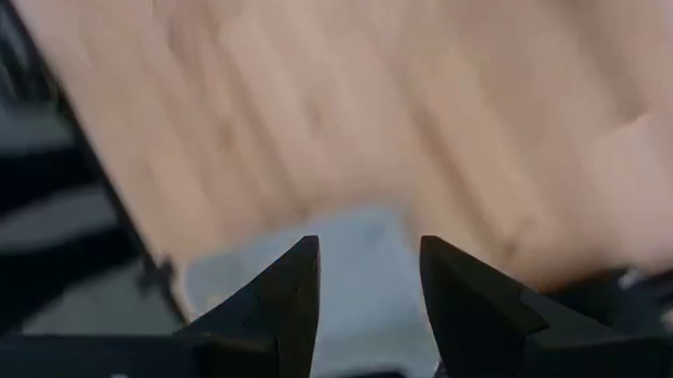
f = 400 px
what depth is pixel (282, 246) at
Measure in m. Approx. 0.405 metres
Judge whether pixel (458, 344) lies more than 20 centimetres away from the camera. Nope
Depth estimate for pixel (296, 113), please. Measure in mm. Approx. 367 millimetres
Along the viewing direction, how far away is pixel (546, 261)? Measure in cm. Approx. 33.2 centimetres
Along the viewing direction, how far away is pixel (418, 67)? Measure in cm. Approx. 32.8 centimetres
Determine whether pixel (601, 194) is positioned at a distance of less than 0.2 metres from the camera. Nope
